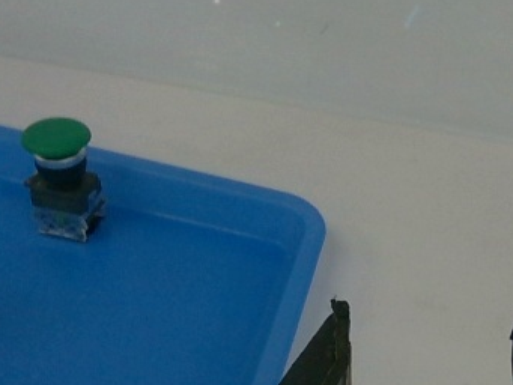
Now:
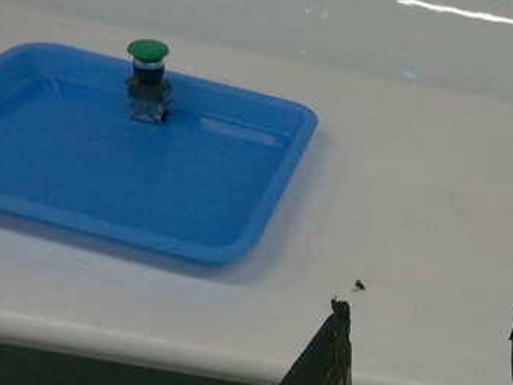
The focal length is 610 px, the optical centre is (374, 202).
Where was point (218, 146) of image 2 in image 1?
[176, 274]
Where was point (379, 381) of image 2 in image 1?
out of view
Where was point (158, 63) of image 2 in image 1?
[75, 158]
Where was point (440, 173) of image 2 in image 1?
[504, 293]
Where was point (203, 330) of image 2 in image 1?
out of view
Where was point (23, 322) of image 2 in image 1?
out of view
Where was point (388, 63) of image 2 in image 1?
[414, 102]
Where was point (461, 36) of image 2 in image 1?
[512, 64]
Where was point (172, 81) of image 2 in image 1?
[101, 172]
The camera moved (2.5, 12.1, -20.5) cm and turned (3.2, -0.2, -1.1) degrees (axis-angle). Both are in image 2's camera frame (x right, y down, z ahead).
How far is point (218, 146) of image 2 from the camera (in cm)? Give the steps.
In image 1: (176, 274)
Lens distortion: small
Corrected for the turn = (176, 274) rotated by (-3.2, 0.2, 1.1) degrees = (175, 305)
Parallax in y = 305 - 146 = 159 px
Pixels from centre = 305 - 202 = 103 px
Depth = (focal length * move down - pixels from centre * move ahead) / parallax = (610 * 12.1 - 103 * (-20.5)) / 159 = (7381 - (-2111.5)) / 159 = 9492.5 / 159 = 59.7 cm
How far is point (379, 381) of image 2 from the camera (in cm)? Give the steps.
In image 1: out of view, so can't triangulate
Depth by eye: about 41.2 cm
